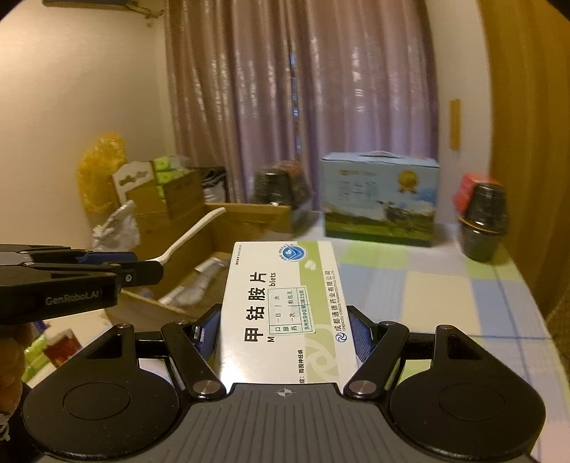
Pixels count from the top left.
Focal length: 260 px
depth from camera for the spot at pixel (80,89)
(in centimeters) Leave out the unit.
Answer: 106.1
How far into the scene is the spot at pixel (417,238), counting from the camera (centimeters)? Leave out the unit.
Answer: 57.6
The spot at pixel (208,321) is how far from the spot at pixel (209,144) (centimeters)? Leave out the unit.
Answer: 190.0
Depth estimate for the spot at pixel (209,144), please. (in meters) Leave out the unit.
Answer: 1.776
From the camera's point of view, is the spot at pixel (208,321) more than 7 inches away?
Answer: No.
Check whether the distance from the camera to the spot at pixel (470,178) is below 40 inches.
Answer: Yes.
